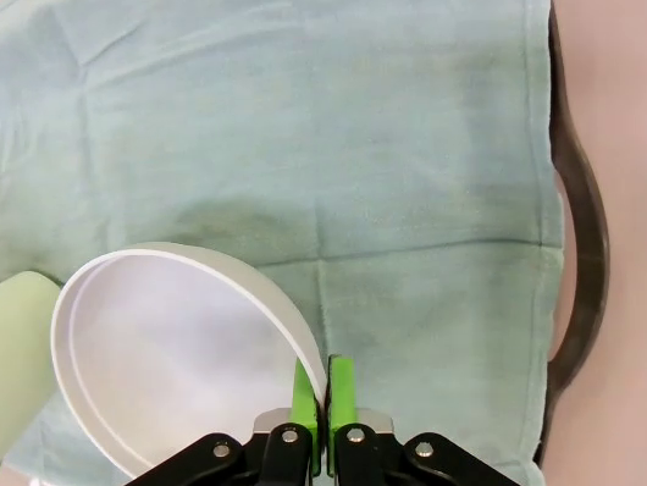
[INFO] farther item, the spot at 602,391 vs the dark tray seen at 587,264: The spot at 602,391
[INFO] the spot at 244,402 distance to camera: 6.9 inches
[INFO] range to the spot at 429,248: 7.0 inches
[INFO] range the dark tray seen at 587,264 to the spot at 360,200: 3.6 inches
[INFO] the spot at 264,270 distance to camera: 7.6 inches
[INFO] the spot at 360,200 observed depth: 7.0 inches
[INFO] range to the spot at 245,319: 6.4 inches
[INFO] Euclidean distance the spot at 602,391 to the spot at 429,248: 5.0 inches
